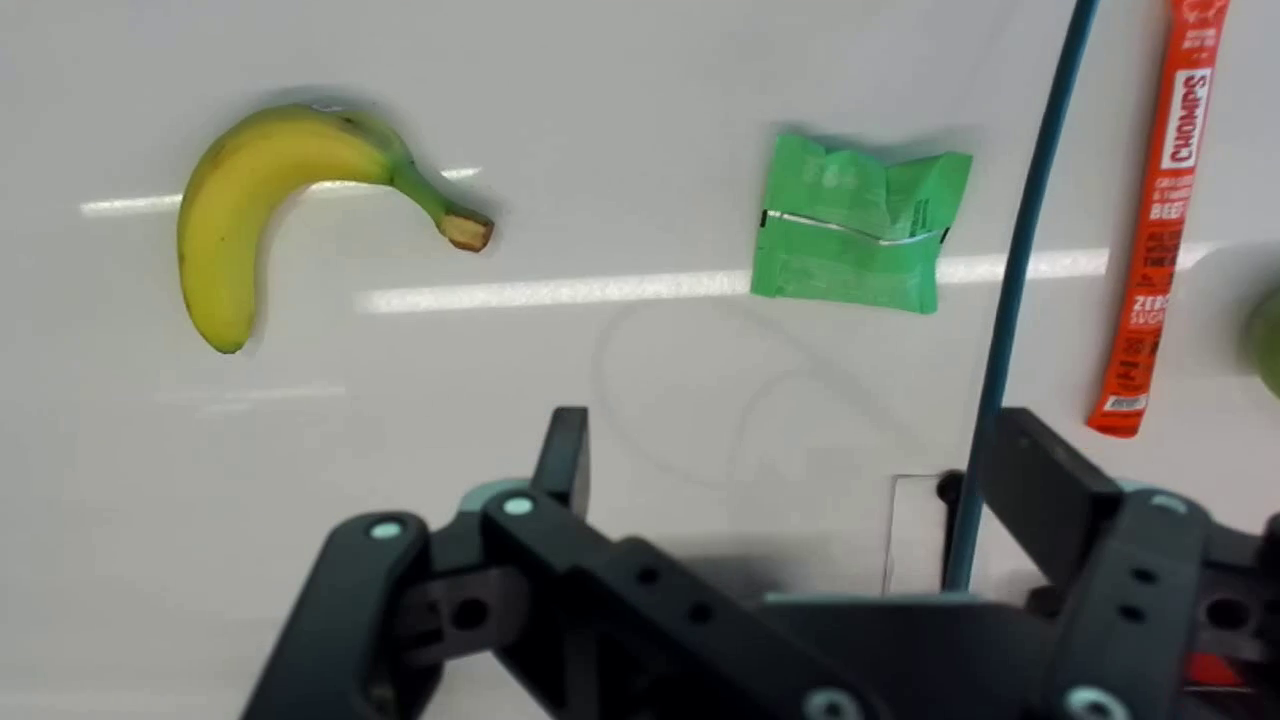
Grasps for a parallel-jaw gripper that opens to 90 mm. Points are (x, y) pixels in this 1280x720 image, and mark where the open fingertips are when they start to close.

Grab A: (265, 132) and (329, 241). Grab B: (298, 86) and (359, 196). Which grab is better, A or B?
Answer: B

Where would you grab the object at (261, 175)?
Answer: [[250, 95], [313, 207]]

